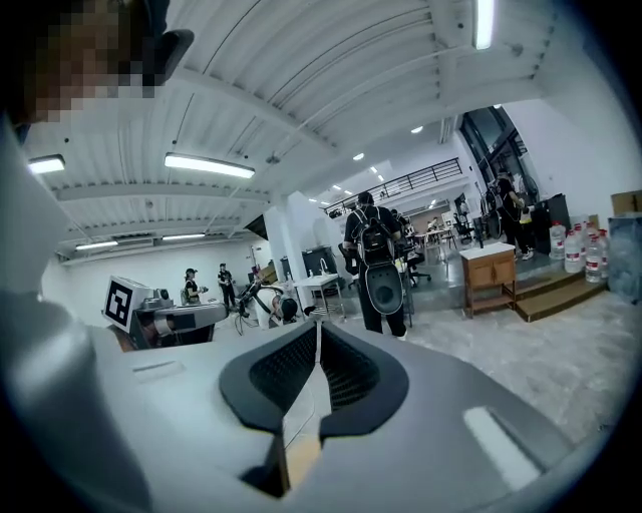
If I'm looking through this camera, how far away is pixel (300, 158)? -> It's about 7.9 ft away.
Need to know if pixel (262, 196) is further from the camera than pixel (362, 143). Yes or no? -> Yes
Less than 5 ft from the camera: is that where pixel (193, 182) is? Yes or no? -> No
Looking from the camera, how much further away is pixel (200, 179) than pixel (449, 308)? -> I'd say 1.3 ft.
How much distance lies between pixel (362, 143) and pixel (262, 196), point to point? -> That's roughly 7.9 ft.
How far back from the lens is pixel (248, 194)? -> It's roughly 9.9 ft from the lens.
